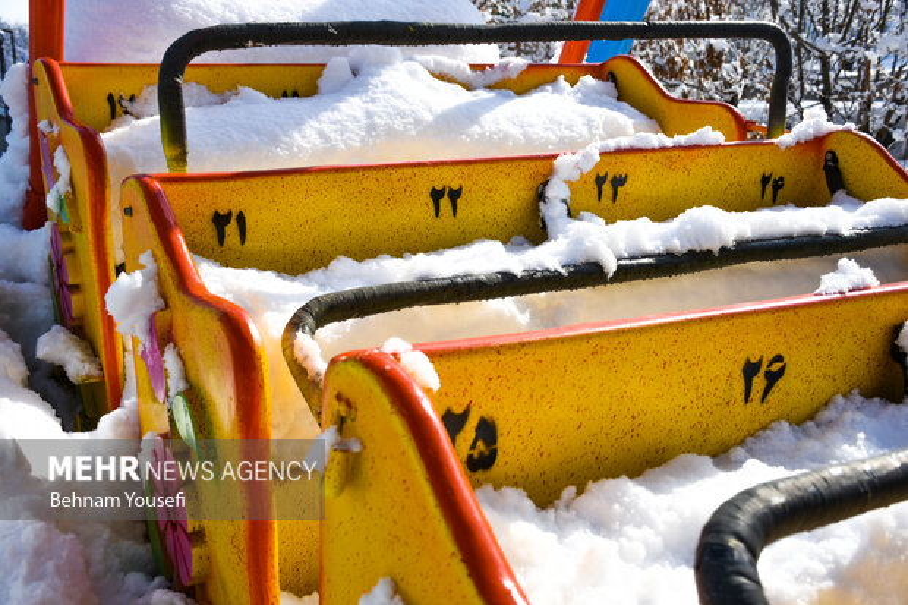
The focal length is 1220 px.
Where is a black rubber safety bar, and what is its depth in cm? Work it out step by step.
Position in the image: (435, 38)
Opposite edges: (163, 65), (787, 38)
Span in pixels = sqrt((787 - 163)^2 + (65 - 38)^2) = 625 px
Actual span: about 143.2 cm
Depth = focal length * actual span / span in pixels = 1220 * 143.2 / 625 = 279.5 cm
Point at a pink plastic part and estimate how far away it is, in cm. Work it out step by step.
Position in the image: (172, 516)
Opposite edges: (157, 437), (185, 585)
Span in pixels = sqrt((185 - 157)^2 + (585 - 437)^2) = 151 px
Actual span: about 29.1 cm
Depth = focal length * actual span / span in pixels = 1220 * 29.1 / 151 = 235.1 cm
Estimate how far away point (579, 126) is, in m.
3.74
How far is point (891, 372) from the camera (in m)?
2.43
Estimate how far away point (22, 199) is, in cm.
389.6
